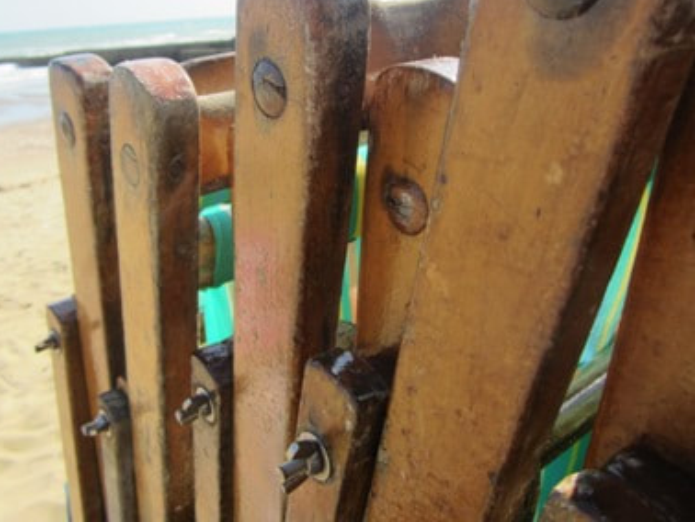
Which sits closer to the camera, pixel [81, 79] or the metal pin at [304, 462], in this frame?
The metal pin at [304, 462].
Need depth of pixel [258, 136] from the camera. (in cm)
Approximately 28.0 cm.
Is the separation between pixel [403, 24] and the camera under 20 cm? Write 1 for yes and 0 for no.
0
Judging from the image, how far is the metal pin at [304, 462] from pixel [258, 136] (cm)?
Approximately 9.2 cm.
What depth would a depth sensor at the camera report for pixel [569, 335] (cm)?
Approximately 23.1 cm.
